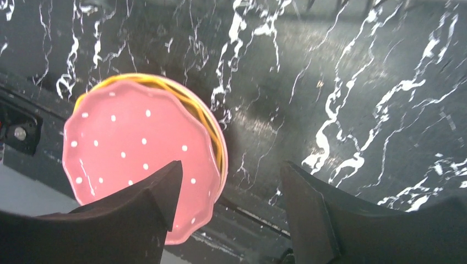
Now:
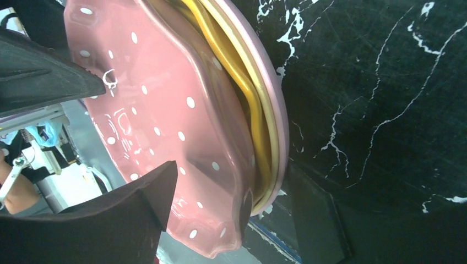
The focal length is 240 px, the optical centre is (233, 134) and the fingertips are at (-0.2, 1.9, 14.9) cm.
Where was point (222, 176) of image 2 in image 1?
[198, 185]
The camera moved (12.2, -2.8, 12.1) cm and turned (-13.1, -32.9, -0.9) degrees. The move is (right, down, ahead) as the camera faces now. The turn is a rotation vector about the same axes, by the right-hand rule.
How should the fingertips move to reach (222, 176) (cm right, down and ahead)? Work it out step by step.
In image 1: (198, 185)
Lens distortion: small
With the camera's turn undone = (198, 185) rotated by (13.1, 32.9, 0.9) degrees = (342, 130)
Parallax in x = 342 - 222 = 120 px
Pixels from centre = 342 - 233 = 109 px
Depth = (focal length · move right - pixels from centre · move ahead) / parallax = (240 · 12.2 - 109 · 12.1) / 120 = (2928 - 1318.9) / 120 = 1609.1 / 120 = 13.4 cm
Right of the camera = (x - centre x) · depth / focal length = (222 - 233) · 13.4 / 240 = -0.6 cm
Down from the camera = (y - centre y) · depth / focal length = (176 - 134) · 13.4 / 240 = 2.3 cm
From the fingertips = (right, down, depth) - fingertips = (-0.6, 2.3, 13.4) - (-0.2, 1.9, 14.9) = (-0.4, 0.4, -1.5) cm
Between the fingers? yes
